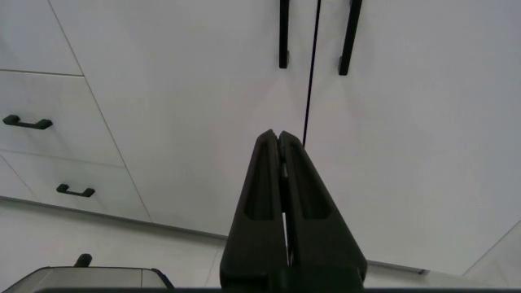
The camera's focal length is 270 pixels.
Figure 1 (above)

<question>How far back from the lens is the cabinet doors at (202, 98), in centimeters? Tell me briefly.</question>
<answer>Roughly 43.3 cm.</answer>
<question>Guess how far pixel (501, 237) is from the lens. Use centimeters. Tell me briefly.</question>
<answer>49.4 cm, roughly.</answer>
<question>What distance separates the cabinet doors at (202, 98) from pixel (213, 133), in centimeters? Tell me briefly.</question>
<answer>Roughly 7.3 cm.</answer>
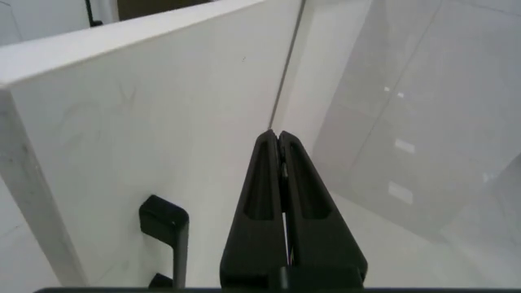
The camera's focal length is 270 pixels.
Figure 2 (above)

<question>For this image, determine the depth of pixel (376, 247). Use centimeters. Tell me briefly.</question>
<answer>Roughly 97.9 cm.</answer>
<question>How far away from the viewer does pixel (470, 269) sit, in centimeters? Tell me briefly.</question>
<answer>Somewhere near 94.1 cm.</answer>
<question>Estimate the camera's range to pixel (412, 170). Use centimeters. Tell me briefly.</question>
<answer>About 100.5 cm from the camera.</answer>
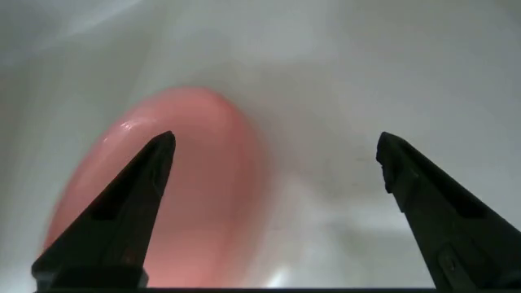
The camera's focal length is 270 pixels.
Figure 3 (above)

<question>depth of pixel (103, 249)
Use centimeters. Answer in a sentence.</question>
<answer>Its depth is about 6.6 cm.</answer>
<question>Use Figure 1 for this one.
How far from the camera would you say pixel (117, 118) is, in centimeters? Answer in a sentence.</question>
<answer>It's 50.4 cm away.</answer>
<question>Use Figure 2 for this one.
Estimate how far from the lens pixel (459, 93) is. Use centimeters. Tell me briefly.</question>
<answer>Estimated at 82.8 cm.</answer>
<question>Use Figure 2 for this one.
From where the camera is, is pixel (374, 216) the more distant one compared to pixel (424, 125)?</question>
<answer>yes</answer>
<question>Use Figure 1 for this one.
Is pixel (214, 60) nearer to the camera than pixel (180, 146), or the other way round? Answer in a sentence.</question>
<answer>The closer one is pixel (214, 60).</answer>
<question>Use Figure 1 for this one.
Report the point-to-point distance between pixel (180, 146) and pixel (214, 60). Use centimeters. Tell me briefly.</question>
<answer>Estimated: 20.1 cm.</answer>
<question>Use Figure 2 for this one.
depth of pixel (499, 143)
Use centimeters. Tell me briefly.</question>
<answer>Maybe 83.8 cm.</answer>
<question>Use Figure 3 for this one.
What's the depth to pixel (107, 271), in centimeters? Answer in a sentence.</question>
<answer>Pixel (107, 271) sits about 6.1 cm away.</answer>
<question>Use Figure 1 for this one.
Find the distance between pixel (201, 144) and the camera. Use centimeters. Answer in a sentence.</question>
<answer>I'd say 50.2 cm.</answer>
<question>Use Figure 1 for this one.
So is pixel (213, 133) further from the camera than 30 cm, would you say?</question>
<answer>yes</answer>
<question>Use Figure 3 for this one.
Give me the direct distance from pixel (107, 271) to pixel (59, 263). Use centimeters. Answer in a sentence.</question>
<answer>It's about 1.3 cm.</answer>
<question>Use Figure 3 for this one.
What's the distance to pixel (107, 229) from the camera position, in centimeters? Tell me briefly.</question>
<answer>Depth: 7.1 cm.</answer>
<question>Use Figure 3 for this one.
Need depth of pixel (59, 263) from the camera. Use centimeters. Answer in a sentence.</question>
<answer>Pixel (59, 263) sits about 6.3 cm away.</answer>
